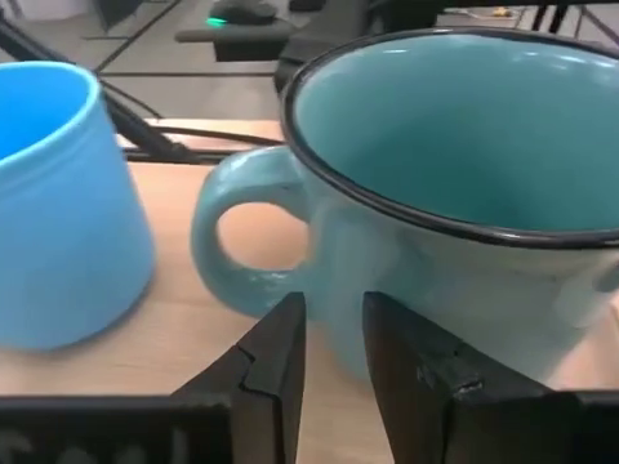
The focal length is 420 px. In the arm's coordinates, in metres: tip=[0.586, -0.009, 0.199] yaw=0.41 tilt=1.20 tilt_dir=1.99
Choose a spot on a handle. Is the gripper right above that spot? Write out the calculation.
Handle: at (257, 178)
Where the gripper would land: (325, 410)
Gap right in the image ~ -0.022 m
Gap up in the image ~ 0.040 m
Image right, in the arm's axes = (cos(yaw), sin(yaw)) = (cos(0.41), sin(0.41)) = (0.917, 0.399)
Image up, in the arm's axes = (-sin(yaw), cos(yaw)) = (-0.399, 0.917)
Move = gap right * image right + gap up * image up = -0.022 * (0.917, 0.399) + 0.040 * (-0.399, 0.917) = (-0.036, 0.028) m
New position = tip + move = (0.586, -0.009) + (-0.036, 0.028) = (0.550, 0.019) m
Length of the move = sqrt((-0.036)**2 + 0.028**2) = 0.046 m
Lined up (within 0.02 m)? 0.046 >= 0.02, so no
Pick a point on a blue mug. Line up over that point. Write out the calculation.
Blue mug: at (16, 236)
Where the gripper would land: (325, 410)
Gap right in the image ~ -0.093 m
Gap up in the image ~ 0.021 m
Image right, in the arm's axes = (cos(yaw), sin(yaw)) = (cos(0.41), sin(0.41)) = (0.917, 0.399)
Image up, in the arm's axes = (-sin(yaw), cos(yaw)) = (-0.399, 0.917)
Move = gap right * image right + gap up * image up = -0.093 * (0.917, 0.399) + 0.021 * (-0.399, 0.917) = (-0.094, -0.018) m
New position = tip + move = (0.586, -0.009) + (-0.094, -0.018) = (0.492, -0.027) m
Length of the move = sqrt((-0.094)**2 + (-0.018)**2) = 0.096 m
Lined up to begin with (within 0.02 m)? 0.096 >= 0.02, so no
